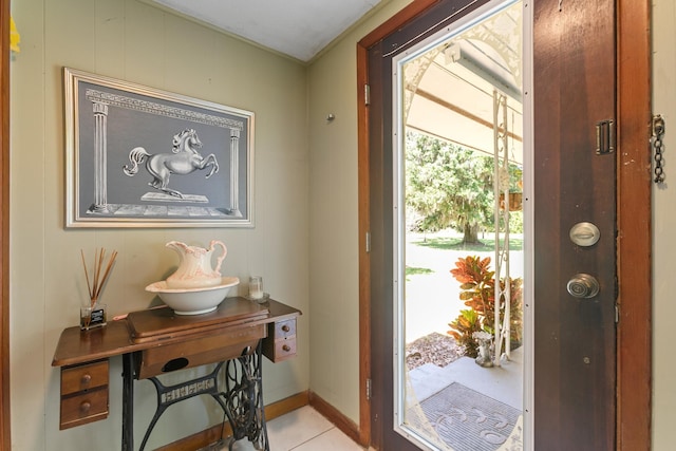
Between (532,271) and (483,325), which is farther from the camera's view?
(483,325)

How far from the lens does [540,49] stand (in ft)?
3.19

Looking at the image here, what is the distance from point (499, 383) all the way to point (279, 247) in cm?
135

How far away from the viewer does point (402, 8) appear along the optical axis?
1384 mm

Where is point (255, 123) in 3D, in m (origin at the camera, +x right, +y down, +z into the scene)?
(-0.51, -0.63, 1.81)

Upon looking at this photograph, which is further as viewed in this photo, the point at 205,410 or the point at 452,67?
the point at 205,410

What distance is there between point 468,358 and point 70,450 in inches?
70.1

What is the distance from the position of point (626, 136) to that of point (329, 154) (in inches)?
53.3

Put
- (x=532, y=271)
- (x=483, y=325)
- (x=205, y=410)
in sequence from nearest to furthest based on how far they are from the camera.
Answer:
(x=532, y=271)
(x=483, y=325)
(x=205, y=410)

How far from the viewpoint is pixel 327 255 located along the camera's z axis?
73.5 inches

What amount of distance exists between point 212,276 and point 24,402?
34.8 inches

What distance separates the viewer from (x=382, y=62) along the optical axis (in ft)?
4.96

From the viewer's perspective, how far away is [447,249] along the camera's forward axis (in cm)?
131

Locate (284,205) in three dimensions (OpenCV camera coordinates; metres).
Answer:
(-0.35, -0.13, 1.94)

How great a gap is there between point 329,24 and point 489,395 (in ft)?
6.44

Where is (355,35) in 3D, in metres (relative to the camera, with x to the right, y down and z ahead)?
(0.10, -1.06, 1.65)

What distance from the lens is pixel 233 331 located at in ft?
4.30

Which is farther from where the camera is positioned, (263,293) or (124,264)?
(263,293)

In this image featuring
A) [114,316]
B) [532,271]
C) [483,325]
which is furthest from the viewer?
[114,316]

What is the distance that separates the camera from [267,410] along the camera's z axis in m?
1.83

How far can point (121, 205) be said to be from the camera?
55.6 inches

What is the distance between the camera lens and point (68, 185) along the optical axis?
4.24 feet

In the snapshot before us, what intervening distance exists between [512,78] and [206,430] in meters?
2.21
